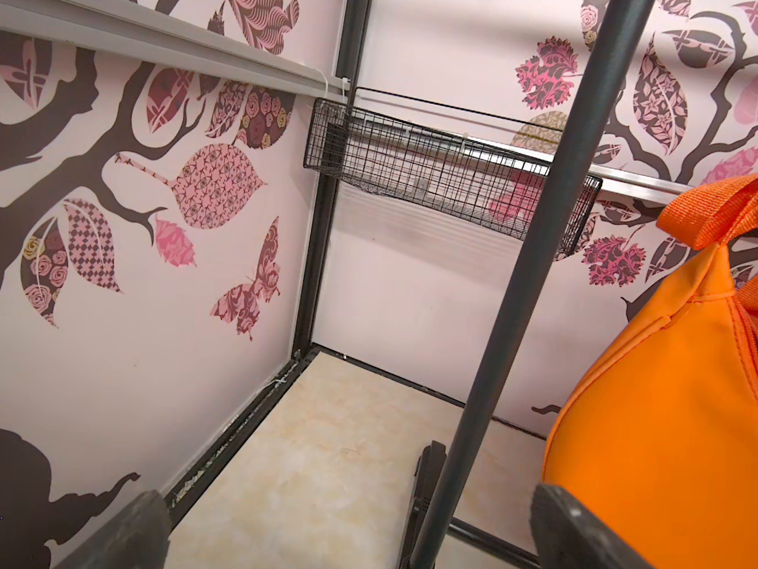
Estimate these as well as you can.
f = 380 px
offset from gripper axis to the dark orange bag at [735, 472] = Right: 24 centimeters, down: 11 centimeters.
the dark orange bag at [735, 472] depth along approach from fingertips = 10 centimeters.
